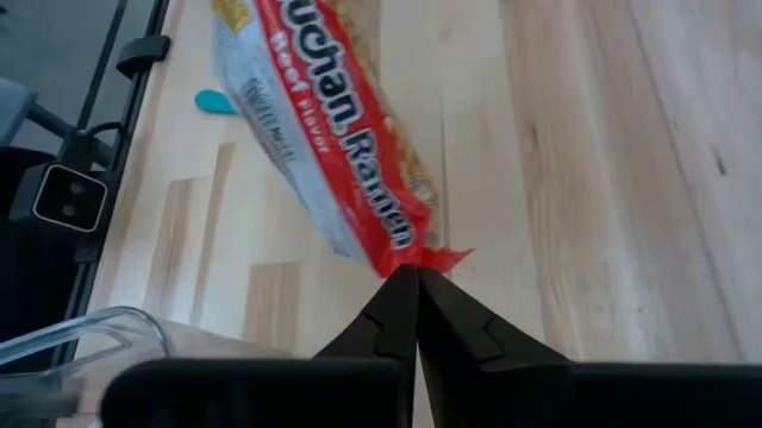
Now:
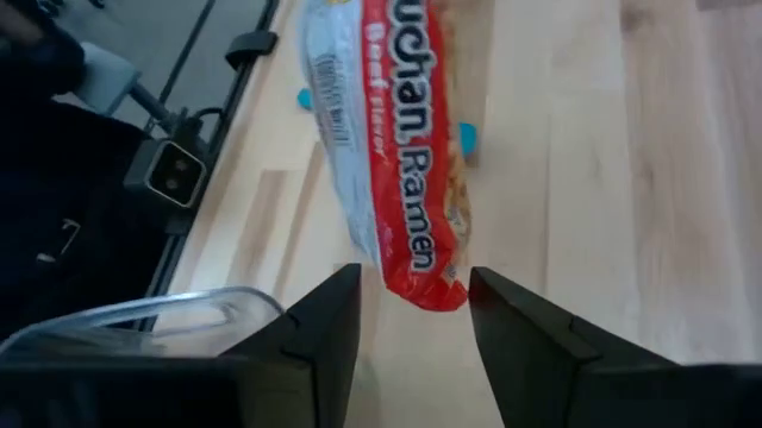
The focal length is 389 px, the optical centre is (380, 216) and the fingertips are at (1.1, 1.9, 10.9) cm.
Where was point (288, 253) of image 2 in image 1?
[204, 263]
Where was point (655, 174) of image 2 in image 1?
[537, 130]
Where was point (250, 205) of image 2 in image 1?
[160, 219]
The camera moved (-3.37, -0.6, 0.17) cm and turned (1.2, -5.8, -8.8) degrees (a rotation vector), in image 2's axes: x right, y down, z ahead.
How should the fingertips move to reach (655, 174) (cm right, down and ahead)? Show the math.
In image 1: (537, 130)
Lens distortion: small
With the camera's turn undone = (537, 130) rotated by (-1.2, 5.8, 8.8) degrees = (596, 164)
Disparity in x = 596 − 655 = -59 px
Pixels from centre = 596 − 380 = 216 px
Depth = (focal length × move right − pixels from centre × move ahead) / disparity = (389 × (-3.37) − 216 × 0.17) / (-59) = (-1310.93 − 36.72) / (-59) = -1347.65 / (-59) = 22.8 cm
Right of the camera ≈ 16.3 cm
Down from the camera ≈ -2.5 cm
From the fingertips = (right, down, depth) − fingertips = (16.3, -2.5, 22.8) − (1.1, 1.9, 10.9) = (15.2, -4.4, 11.9) cm
Between the fingers? no
